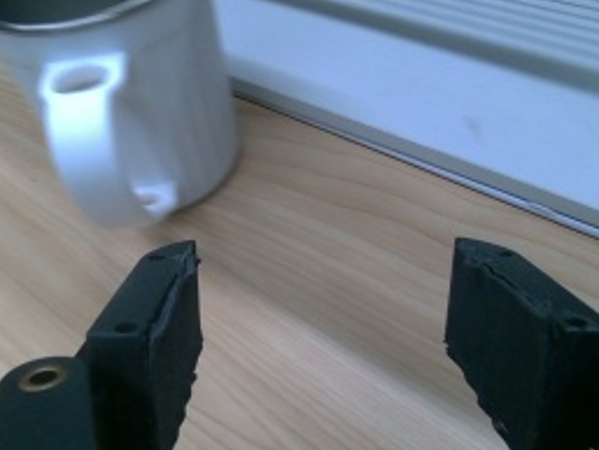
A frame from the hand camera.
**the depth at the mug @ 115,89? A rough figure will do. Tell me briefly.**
About 0.16 meters.

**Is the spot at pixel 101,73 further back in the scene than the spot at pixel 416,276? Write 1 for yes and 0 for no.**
0

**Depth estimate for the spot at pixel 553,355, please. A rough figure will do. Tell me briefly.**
The camera is 0.07 meters from the spot at pixel 553,355.

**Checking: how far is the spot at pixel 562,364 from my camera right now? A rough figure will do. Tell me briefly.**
The depth is 0.07 meters.

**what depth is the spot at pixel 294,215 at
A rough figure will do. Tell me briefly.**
0.23 meters from the camera.

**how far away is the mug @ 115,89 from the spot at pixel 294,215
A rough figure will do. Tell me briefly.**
About 0.10 meters, straight-line.

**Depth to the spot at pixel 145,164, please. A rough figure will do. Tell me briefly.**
I'd say 0.20 meters.

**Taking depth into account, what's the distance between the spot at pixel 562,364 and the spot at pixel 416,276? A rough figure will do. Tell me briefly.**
Estimated: 0.14 meters.

